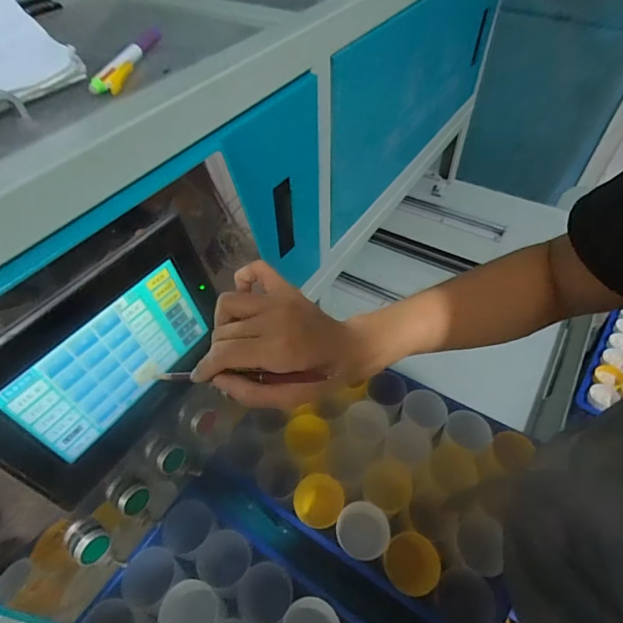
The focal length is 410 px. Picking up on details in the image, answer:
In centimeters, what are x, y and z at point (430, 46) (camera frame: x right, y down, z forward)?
(20.2, -44.8, 69.4)

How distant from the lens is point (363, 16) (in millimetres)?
503

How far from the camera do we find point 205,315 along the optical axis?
380 mm

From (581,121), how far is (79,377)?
4.886ft

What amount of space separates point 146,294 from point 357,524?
1.489 ft

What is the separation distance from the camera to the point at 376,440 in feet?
1.842

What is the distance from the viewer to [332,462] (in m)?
0.550

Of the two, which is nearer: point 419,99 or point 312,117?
point 312,117

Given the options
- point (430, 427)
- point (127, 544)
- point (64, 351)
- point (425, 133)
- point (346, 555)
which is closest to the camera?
point (64, 351)

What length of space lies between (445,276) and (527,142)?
0.657 metres

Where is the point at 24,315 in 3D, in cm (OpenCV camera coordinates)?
(-18.6, 0.3, 26.6)

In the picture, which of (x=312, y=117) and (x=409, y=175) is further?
(x=409, y=175)

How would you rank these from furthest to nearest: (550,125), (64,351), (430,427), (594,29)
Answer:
(550,125), (594,29), (430,427), (64,351)

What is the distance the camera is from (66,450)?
0.305m

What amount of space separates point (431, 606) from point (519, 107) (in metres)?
1.307

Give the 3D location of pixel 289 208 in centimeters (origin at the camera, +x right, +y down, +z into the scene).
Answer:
(-2.8, -13.2, 52.5)

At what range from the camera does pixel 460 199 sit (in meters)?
1.149

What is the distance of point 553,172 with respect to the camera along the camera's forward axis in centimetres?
135.2

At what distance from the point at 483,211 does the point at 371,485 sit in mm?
848

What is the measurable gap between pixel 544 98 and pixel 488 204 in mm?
389

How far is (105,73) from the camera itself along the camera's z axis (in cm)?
33.8

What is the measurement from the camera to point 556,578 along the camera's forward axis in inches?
13.17

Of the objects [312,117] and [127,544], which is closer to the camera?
[127,544]
